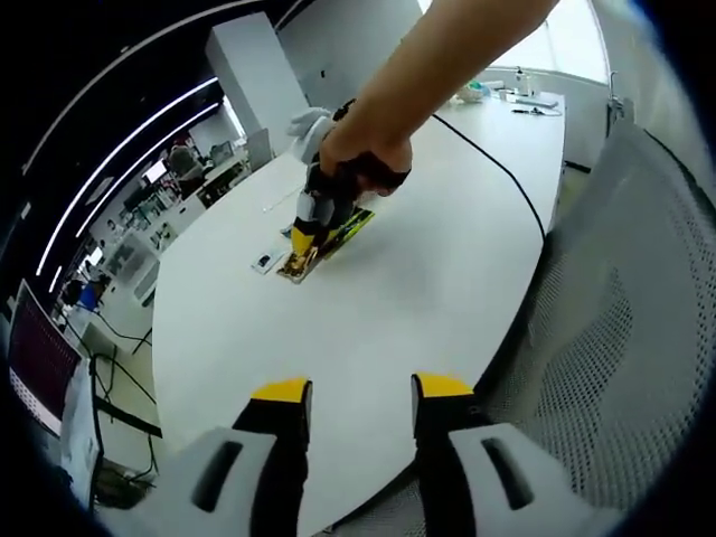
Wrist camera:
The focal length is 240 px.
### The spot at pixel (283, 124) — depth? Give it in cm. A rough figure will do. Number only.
239

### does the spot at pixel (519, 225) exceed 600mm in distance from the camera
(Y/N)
N

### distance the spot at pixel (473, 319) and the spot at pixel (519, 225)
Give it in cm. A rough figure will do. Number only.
16

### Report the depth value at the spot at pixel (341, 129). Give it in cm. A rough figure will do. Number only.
20

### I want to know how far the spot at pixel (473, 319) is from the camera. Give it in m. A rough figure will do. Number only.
0.21

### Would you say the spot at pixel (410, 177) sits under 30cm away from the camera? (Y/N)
N

